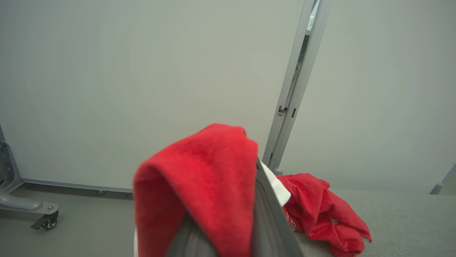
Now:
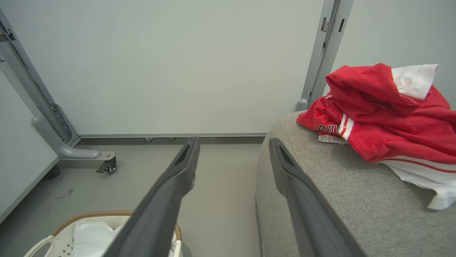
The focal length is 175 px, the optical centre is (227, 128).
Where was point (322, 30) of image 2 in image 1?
[279, 114]
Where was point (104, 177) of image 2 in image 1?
[39, 234]
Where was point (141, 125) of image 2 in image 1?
[97, 177]
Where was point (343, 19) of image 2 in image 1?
[295, 108]
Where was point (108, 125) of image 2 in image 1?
[58, 173]
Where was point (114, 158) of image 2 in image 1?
[56, 212]
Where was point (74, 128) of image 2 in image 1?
[19, 171]
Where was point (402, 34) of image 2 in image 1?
[341, 124]
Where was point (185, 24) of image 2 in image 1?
[162, 93]
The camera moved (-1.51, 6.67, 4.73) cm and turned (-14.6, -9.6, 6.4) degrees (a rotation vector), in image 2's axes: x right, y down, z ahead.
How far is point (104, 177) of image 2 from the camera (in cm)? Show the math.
In image 1: (39, 234)
Lens distortion: too large to triangulate
Estimated depth ≈ 67.6 cm
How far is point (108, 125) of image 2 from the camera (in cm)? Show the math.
In image 1: (58, 173)
Lens distortion: too large to triangulate
Estimated depth ≈ 73.4 cm
